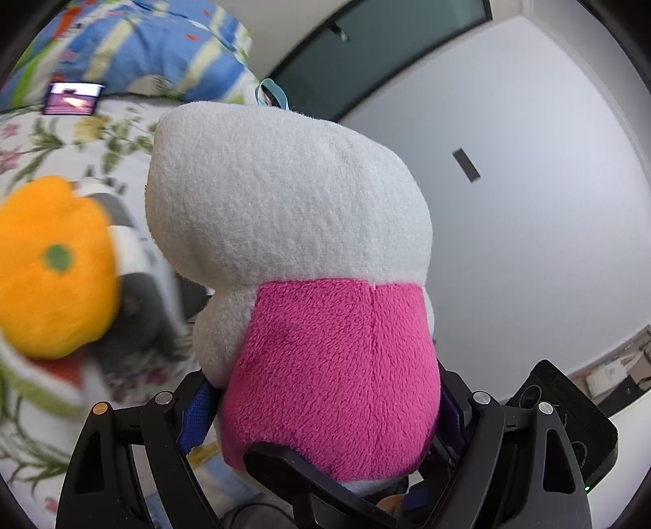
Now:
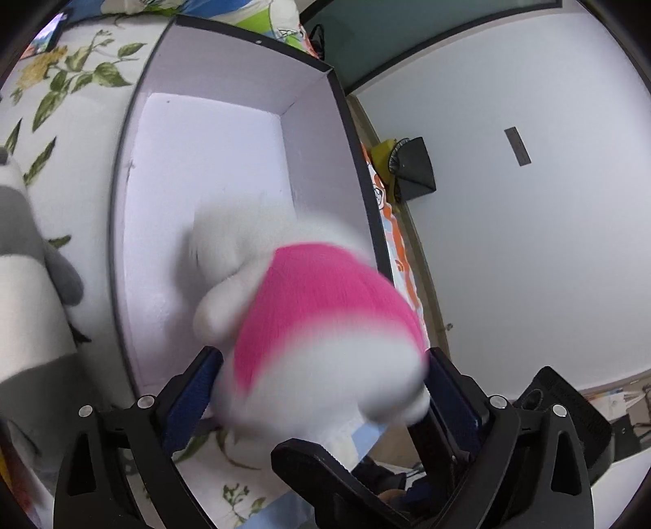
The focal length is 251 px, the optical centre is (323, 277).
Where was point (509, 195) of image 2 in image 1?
[467, 211]
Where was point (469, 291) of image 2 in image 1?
[447, 306]
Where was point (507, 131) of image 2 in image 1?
[454, 154]
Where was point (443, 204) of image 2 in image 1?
hidden
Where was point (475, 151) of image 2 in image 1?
[430, 179]
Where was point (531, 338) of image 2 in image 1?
[515, 335]
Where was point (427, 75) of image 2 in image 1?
[380, 117]
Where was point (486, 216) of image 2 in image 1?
[449, 235]
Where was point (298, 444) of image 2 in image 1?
on the gripper
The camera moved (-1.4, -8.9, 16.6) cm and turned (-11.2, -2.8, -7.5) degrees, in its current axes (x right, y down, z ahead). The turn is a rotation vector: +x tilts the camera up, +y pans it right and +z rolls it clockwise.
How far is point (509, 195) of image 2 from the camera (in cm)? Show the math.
Match in image 1: (467, 211)
Lens distortion: too large to triangulate
Depth ≈ 120.3 cm
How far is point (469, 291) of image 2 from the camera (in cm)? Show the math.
Match in image 1: (447, 306)
Lens distortion: too large to triangulate
Depth ≈ 157.4 cm
